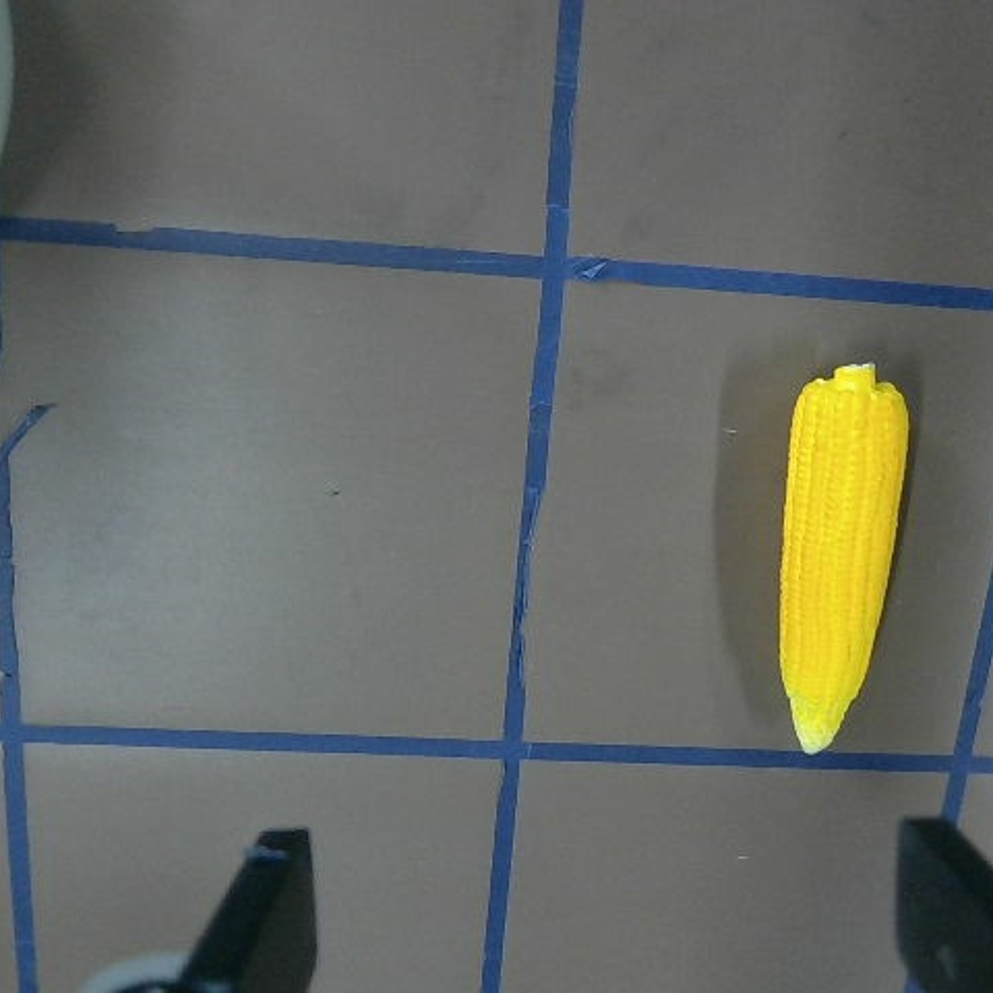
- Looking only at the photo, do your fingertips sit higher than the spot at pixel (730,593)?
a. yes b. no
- b. no
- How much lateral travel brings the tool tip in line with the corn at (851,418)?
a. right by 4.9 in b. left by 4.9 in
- a. right by 4.9 in
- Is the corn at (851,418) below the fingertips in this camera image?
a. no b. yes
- a. no
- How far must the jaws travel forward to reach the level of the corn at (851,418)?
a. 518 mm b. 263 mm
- b. 263 mm
